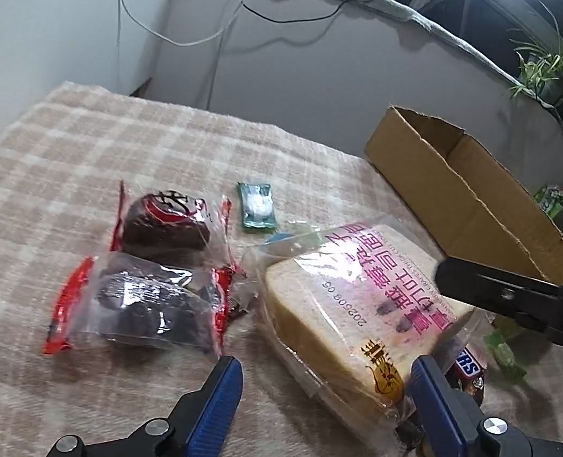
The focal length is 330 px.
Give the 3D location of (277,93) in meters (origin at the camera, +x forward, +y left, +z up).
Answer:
(0.686, 0.015, 0.296)

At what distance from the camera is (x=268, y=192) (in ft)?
0.780

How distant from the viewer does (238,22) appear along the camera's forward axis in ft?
1.905

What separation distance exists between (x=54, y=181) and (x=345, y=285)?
7.90 inches

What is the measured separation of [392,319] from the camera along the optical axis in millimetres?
127

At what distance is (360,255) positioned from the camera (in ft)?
0.510

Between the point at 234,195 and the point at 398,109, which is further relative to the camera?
the point at 398,109

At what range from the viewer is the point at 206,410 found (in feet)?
0.273

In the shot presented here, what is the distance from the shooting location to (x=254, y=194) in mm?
230

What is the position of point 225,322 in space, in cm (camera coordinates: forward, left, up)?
(15.6, 2.8, -4.5)

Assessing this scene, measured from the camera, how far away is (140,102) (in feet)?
0.931

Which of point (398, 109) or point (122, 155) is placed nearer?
point (122, 155)

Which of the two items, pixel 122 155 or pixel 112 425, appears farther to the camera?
pixel 122 155

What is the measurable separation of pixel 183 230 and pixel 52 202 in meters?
0.102

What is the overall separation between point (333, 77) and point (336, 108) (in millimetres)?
77

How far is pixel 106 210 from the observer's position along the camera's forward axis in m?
0.185

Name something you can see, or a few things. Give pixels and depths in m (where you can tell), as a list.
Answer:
- small green candy [257, 206]: 0.224 m
- checked table [12, 177]
- bagged bread loaf [362, 306]: 0.130 m

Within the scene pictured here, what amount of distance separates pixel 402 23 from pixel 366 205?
0.527 metres
